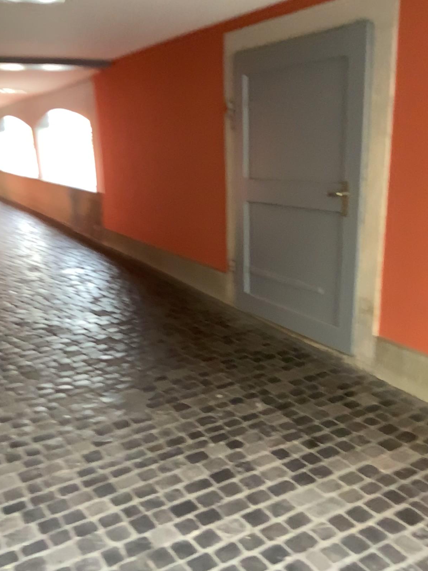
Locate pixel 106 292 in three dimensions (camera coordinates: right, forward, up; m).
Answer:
(-0.94, 4.87, -0.06)

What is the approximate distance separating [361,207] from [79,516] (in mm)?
2146

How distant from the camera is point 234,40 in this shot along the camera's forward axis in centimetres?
395

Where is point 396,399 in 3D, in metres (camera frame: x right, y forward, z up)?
(0.98, 3.01, -0.61)

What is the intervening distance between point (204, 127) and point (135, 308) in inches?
60.9

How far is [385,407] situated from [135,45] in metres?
3.77

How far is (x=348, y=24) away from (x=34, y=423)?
2649 mm

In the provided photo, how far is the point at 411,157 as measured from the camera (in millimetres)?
2843

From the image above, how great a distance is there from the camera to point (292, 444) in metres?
2.58

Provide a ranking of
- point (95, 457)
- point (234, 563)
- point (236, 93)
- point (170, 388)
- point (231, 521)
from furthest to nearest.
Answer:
point (236, 93)
point (170, 388)
point (95, 457)
point (231, 521)
point (234, 563)

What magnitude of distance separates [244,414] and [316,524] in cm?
85

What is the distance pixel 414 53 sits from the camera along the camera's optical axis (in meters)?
2.74

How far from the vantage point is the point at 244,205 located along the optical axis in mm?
4165

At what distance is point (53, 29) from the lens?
4050 mm

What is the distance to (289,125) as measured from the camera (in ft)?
11.7

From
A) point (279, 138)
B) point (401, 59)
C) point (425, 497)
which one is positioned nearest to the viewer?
point (425, 497)

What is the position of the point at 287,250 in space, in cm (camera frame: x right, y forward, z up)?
(49, 380, 24)

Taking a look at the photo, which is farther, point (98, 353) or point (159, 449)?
point (98, 353)

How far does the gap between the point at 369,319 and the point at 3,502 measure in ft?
7.01

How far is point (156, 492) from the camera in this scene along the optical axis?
88.3 inches

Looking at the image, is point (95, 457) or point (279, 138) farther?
point (279, 138)

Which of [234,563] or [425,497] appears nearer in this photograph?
[234,563]

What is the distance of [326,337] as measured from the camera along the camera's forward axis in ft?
11.7
